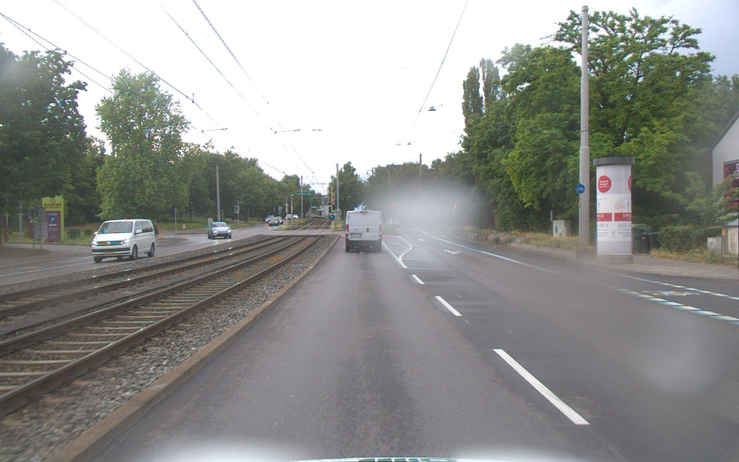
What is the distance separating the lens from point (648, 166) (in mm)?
35449

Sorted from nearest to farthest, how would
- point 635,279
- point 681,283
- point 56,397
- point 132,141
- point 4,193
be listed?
point 56,397 → point 681,283 → point 635,279 → point 4,193 → point 132,141

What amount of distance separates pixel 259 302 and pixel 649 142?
2927 centimetres

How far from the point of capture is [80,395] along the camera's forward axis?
6178 millimetres

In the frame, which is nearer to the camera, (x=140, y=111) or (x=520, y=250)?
(x=520, y=250)

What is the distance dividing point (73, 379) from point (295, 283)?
963 cm

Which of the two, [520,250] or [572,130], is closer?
[520,250]

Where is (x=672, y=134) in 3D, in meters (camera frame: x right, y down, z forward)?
(16.74, -4.97, 34.97)

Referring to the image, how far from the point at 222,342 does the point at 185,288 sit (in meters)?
8.87

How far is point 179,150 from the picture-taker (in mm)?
64927

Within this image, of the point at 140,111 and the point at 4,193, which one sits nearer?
the point at 4,193

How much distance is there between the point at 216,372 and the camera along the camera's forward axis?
682 centimetres

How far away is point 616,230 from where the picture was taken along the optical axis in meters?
25.7

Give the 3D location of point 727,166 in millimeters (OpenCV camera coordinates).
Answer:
(19493, -3186, 34444)

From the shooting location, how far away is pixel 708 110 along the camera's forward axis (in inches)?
1617

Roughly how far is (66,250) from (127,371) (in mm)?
38964

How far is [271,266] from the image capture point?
26.4 m

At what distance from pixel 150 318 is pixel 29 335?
2.41 meters

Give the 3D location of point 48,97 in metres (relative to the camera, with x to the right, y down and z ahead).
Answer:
(-18.72, -7.07, 35.59)

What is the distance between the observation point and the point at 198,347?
7.98m

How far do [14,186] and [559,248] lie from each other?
28.1 m

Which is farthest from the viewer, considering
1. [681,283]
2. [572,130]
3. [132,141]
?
[132,141]

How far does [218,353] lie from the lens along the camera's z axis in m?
7.56
